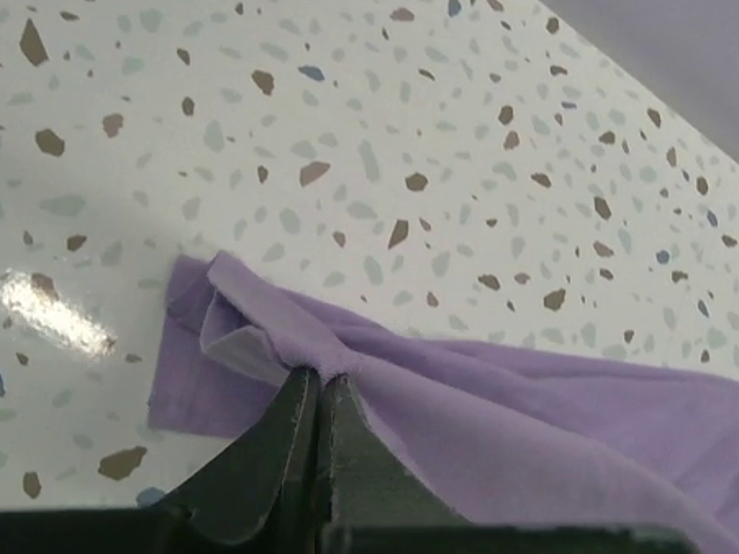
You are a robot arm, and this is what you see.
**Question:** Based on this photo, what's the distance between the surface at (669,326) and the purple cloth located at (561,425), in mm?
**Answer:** Straight-line distance, the surface at (669,326) to the purple cloth located at (561,425): 156 mm.

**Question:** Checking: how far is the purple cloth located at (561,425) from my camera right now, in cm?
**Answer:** Seen from the camera, the purple cloth located at (561,425) lies at a depth of 44.6 cm.

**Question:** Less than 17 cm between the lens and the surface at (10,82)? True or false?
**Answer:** False.

